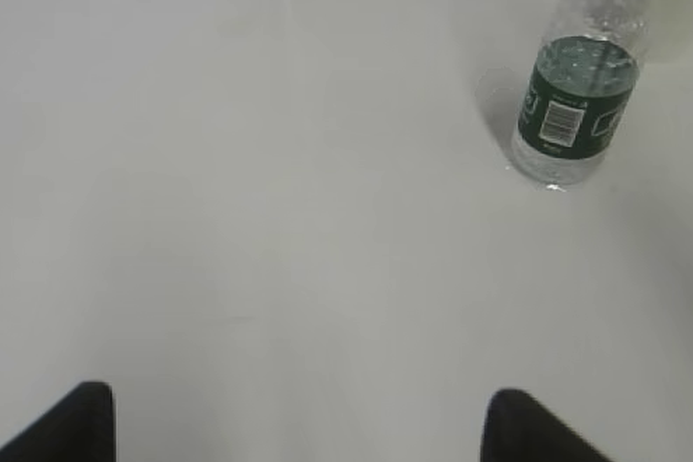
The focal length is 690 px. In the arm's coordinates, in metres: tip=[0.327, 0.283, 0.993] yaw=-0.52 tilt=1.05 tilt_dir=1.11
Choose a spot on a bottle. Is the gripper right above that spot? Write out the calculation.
Bottle: at (581, 70)
Going straight down, the gripper lands: below the image
Error right in the image ≈ 0.153 m
Error up in the image ≈ 0.285 m
Image right, in the arm's axes = (cos(yaw), sin(yaw)) = (cos(-0.52), sin(-0.52)) = (0.868, -0.497)
Image up, in the arm's axes = (-sin(yaw), cos(yaw)) = (0.497, 0.868)
Move = error right * image right + error up * image up = 0.153 * (0.868, -0.497) + 0.285 * (0.497, 0.868) = (0.274, 0.171) m
Goal = tip + move = (0.327, 0.283) + (0.274, 0.171) = (0.601, 0.454) m
Length of the move = sqrt(0.274^2 + 0.171^2) = 0.323 m
Lined up (within 0.02 m)? 0.323 >= 0.02, so no
